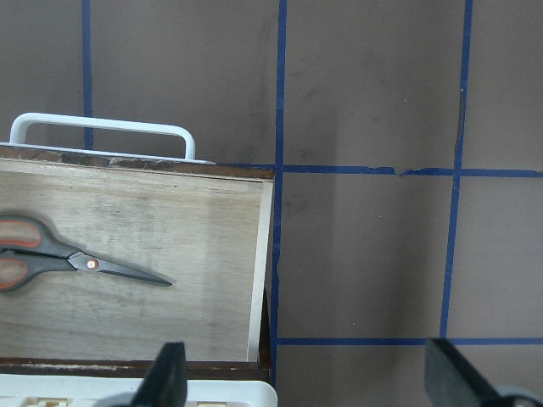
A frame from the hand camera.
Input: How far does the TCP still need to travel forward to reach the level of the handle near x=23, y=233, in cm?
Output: About 22.5 centimetres.
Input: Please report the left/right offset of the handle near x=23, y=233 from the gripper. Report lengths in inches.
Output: 10.1 inches to the left.
